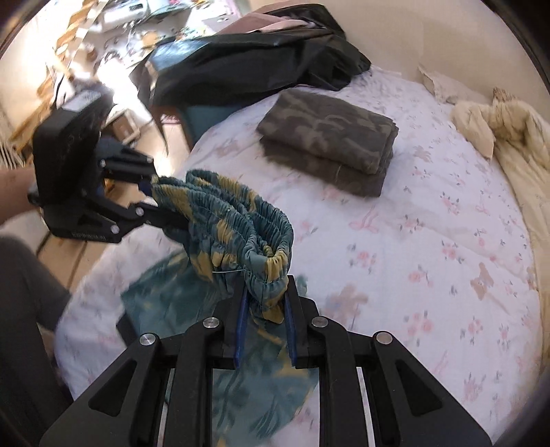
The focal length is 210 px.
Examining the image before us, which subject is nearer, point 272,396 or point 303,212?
point 272,396

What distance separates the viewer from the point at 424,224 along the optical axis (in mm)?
278

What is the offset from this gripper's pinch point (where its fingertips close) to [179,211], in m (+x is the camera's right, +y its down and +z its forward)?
(-0.071, -0.050, 0.029)

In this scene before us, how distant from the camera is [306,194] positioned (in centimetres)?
36.0

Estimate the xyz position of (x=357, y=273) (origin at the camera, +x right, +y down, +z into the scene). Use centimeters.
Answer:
(12.3, 6.0, 26.4)

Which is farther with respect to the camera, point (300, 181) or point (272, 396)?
point (300, 181)

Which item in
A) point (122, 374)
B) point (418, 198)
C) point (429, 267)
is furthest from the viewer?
point (418, 198)

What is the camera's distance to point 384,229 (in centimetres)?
29.3

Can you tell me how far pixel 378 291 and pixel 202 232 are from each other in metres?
0.229

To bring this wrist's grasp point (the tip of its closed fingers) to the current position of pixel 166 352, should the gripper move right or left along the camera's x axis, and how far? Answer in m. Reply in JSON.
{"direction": "left", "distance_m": 0.038}

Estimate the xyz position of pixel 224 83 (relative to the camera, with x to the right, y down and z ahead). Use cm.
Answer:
(-11.1, -38.5, 45.5)

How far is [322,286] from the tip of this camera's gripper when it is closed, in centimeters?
15.7

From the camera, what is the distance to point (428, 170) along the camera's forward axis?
0.342 metres

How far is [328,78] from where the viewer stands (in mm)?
654

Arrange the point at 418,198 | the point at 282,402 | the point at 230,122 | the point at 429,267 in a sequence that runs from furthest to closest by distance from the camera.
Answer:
the point at 230,122
the point at 418,198
the point at 429,267
the point at 282,402

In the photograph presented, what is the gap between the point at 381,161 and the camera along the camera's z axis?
0.314 meters

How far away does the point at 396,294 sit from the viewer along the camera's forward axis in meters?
0.233

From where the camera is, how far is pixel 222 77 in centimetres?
44.1

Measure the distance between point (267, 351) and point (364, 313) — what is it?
0.127 metres

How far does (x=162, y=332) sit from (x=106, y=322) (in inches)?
5.12

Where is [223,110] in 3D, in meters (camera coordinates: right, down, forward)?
(-0.119, -0.329, 0.512)

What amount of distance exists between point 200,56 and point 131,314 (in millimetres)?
593

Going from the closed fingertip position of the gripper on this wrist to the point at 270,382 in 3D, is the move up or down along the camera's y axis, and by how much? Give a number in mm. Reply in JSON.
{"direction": "down", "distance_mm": 129}

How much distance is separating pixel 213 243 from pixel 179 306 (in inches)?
6.91

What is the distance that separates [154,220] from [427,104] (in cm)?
102.0

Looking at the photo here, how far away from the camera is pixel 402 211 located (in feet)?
0.987

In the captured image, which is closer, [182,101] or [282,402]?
[282,402]
